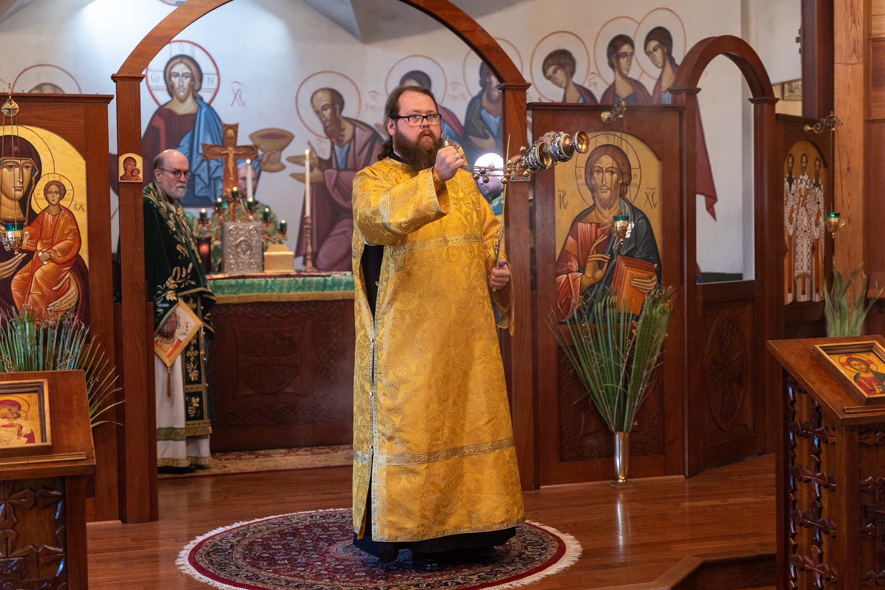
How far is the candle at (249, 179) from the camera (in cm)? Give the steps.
Endpoints: (249, 159), (250, 201)
Actual span ≈ 30.6 cm
Apparent span = sqrt((250 - 249)^2 + (201 - 159)^2) = 42 px
Focal length ≈ 940 px
Distance from the camera = focal length * actual span / apparent span = 940 * 30.6 / 42 = 684.9 cm
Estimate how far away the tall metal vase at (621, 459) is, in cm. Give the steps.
Endpoints: (618, 431), (621, 488)
Actual span ≈ 30.6 cm
Apparent span = sqrt((621 - 618)^2 + (488 - 431)^2) = 57 px
Distance from the camera = focal length * actual span / apparent span = 940 * 30.6 / 57 = 504.6 cm
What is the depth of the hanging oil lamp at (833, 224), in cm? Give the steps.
Endpoints: (834, 211), (834, 237)
Actual span ≈ 16.3 cm
Apparent span = 237 - 211 = 26 px
Distance from the camera = focal length * actual span / apparent span = 940 * 16.3 / 26 = 589.3 cm
